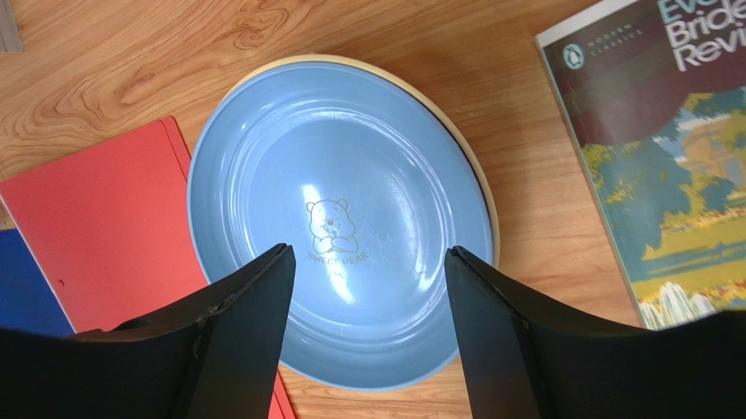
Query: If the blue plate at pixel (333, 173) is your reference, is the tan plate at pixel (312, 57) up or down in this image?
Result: up
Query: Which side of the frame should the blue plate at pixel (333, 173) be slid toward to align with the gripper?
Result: right
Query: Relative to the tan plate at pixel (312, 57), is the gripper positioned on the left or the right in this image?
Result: right
